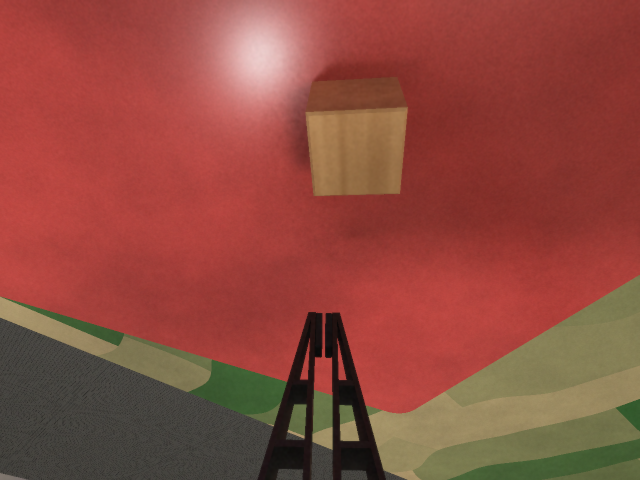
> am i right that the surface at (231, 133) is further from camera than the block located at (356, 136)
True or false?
true
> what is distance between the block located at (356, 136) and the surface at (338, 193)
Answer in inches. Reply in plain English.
I get 0.7 inches.
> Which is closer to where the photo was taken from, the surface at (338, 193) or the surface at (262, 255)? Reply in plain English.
That would be the surface at (338, 193).
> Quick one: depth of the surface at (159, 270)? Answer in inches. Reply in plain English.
Somewhere near 6.8 inches.
